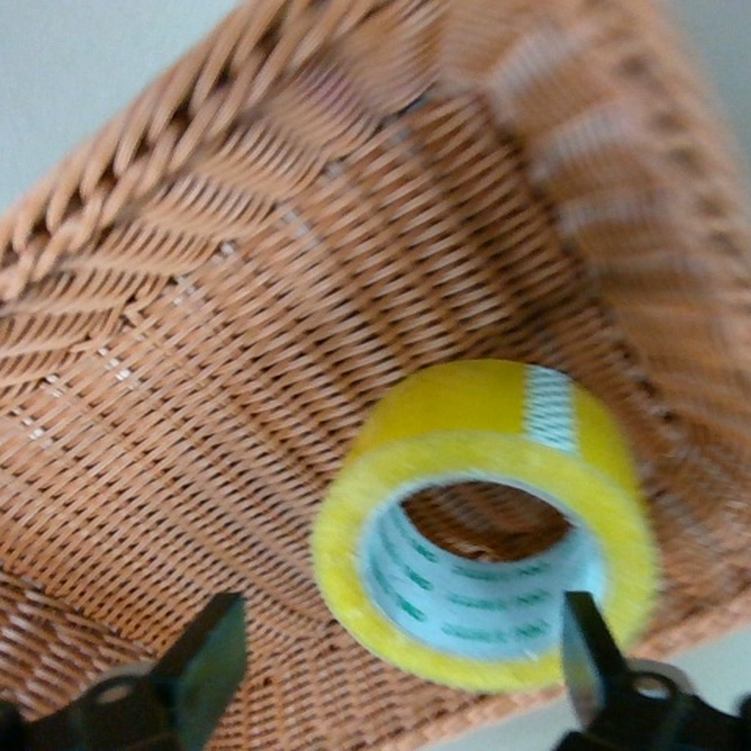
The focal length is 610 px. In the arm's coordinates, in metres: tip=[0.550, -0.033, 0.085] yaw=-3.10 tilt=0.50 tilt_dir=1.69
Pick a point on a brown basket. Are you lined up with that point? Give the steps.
Brown basket: at (360, 194)
Going straight down, the gripper lands at: (405, 423)
Error right in the picture ≈ -0.009 m
Error up in the picture ≈ 0.088 m
Picture right, in the arm's axes = (cos(yaw), sin(yaw)) = (cos(-3.10), sin(-3.10)) = (-0.999, -0.042)
Picture up, in the arm's axes = (-sin(yaw), cos(yaw)) = (0.042, -0.999)
Move = error right × picture right + error up × picture up = -0.009 × (-0.999, -0.042) + 0.088 × (0.042, -0.999) = (0.013, -0.088) m
New position = tip + move = (0.550, -0.033) + (0.013, -0.088) = (0.563, -0.121) m
Distance to move = √(0.013² + (-0.088)²) = 0.089 m
Lined up (within 0.02 m)? 0.089 ≥ 0.02, so no
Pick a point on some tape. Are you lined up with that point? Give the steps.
Tape: at (460, 621)
Going straight down, the gripper lands at: (405, 423)
Error right in the picture ≈ 0.018 m
Error up in the picture ≈ -0.056 m
Picture right, in the arm's axes = (cos(yaw), sin(yaw)) = (cos(-3.10), sin(-3.10)) = (-0.999, -0.042)
Picture up, in the arm's axes = (-sin(yaw), cos(yaw)) = (0.042, -0.999)
Move = error right × picture right + error up × picture up = 0.018 × (-0.999, -0.042) + (-0.056) × (0.042, -0.999) = (-0.020, 0.055) m
New position = tip + move = (0.550, -0.033) + (-0.020, 0.055) = (0.530, 0.022) m
Distance to move = √((-0.020)² + 0.055²) = 0.059 m
Lined up (within 0.02 m)? 0.059 ≥ 0.02, so no
